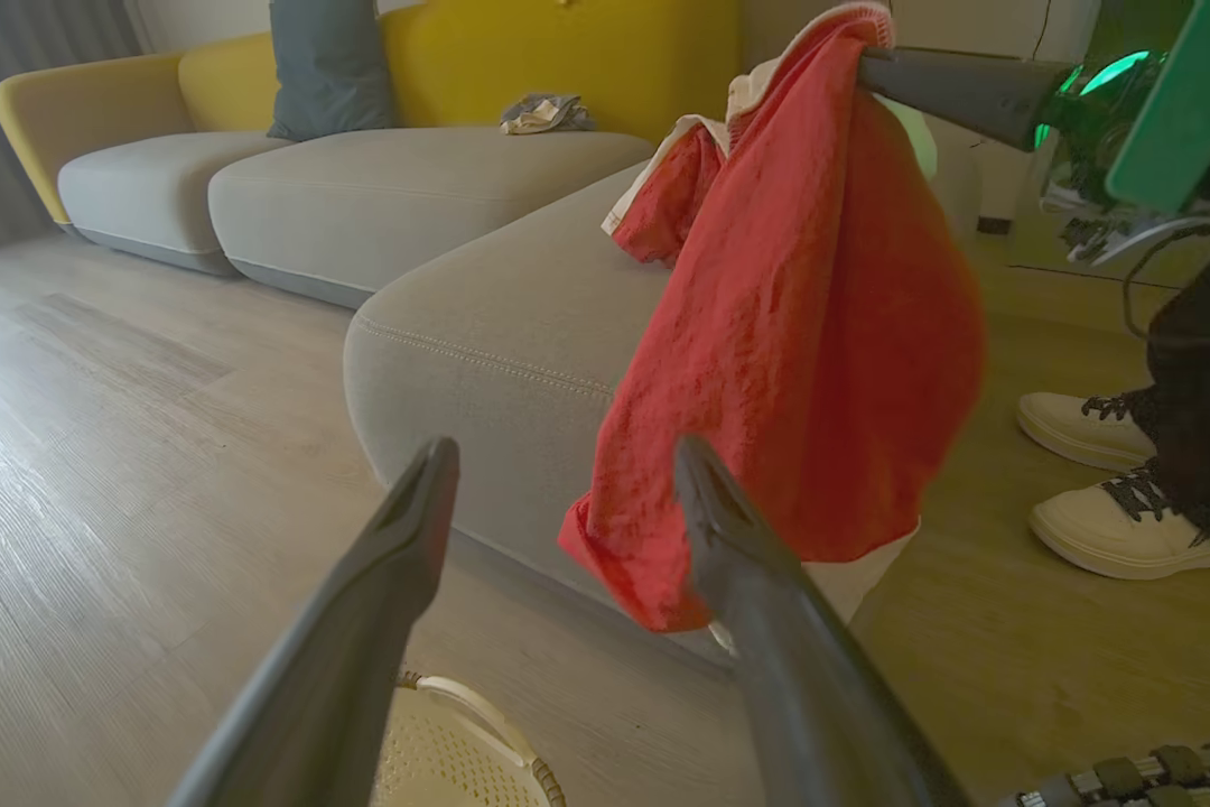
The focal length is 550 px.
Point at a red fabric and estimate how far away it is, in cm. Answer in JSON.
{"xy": [807, 360], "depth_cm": 22.7}
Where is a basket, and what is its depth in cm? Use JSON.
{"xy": [458, 760], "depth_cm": 45.7}
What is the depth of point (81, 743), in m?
0.552
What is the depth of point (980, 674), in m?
0.545
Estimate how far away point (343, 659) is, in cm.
6.3
